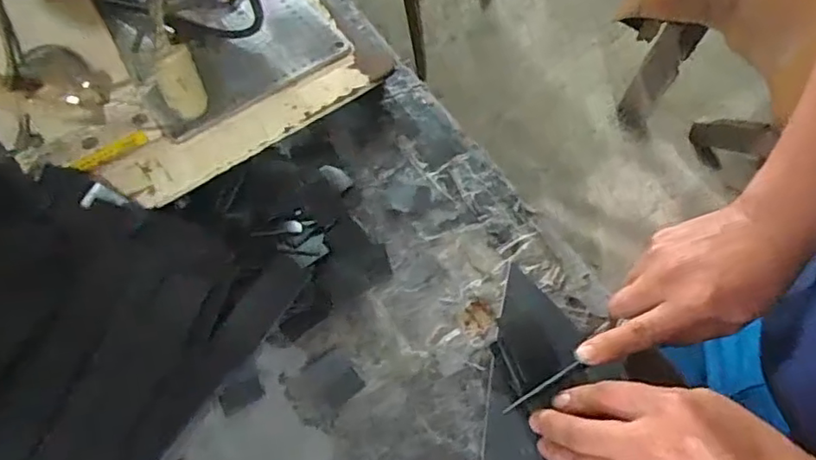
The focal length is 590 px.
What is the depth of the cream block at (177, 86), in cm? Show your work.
Edge pixels: (165, 47), (194, 119)
Real span ≈ 5.8 cm
Span in the image = √((194 - 165)² + (119 - 47)²) = 78 px
Depth = focal length × real span / span in the image = 590 × 5.8 / 78 = 43.9 cm
